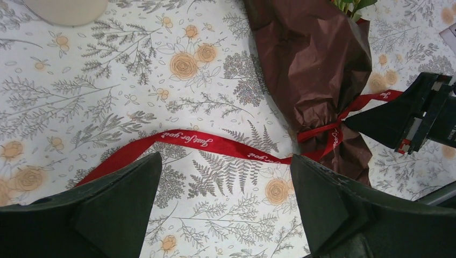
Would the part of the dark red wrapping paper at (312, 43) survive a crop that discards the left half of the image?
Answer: yes
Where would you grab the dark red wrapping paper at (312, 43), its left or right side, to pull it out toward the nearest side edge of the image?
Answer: right
